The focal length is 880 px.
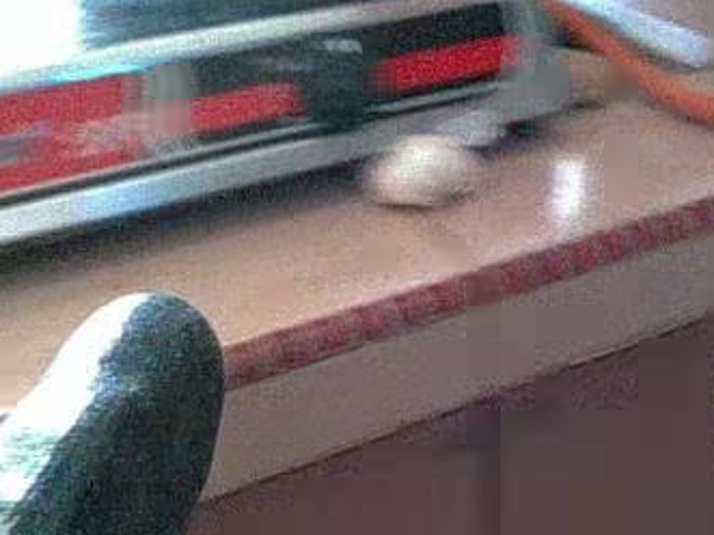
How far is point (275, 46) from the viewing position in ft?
1.472

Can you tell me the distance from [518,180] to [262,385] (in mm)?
190

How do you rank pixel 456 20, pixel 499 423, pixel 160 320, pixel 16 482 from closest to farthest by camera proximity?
pixel 16 482
pixel 160 320
pixel 456 20
pixel 499 423

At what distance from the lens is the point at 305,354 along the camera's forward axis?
391 millimetres

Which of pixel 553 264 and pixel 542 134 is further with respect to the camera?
pixel 542 134

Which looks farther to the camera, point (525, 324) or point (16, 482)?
point (525, 324)

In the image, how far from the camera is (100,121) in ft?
1.394

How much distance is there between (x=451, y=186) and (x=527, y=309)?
0.259 ft

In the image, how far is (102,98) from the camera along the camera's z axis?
42.6 centimetres

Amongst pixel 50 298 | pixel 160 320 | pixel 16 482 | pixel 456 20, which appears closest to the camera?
pixel 16 482

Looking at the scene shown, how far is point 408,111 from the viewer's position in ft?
1.537

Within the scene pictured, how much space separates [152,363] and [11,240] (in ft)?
1.175

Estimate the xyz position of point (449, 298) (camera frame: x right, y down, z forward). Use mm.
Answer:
(44, 15, 409)

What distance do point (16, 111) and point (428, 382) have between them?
22.9 centimetres

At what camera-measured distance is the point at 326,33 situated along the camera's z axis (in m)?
0.456

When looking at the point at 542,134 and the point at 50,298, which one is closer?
the point at 50,298

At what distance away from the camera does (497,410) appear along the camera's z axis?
530 millimetres

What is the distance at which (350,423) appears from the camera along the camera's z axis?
1.376ft

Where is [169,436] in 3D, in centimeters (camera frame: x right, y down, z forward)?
(-1.8, 1.6, 8.5)

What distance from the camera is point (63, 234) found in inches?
16.74

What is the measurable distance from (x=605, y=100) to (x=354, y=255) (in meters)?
0.227

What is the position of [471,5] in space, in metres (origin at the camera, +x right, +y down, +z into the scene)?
(0.064, -0.144, 0.479)

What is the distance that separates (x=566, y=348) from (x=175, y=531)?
0.385 meters
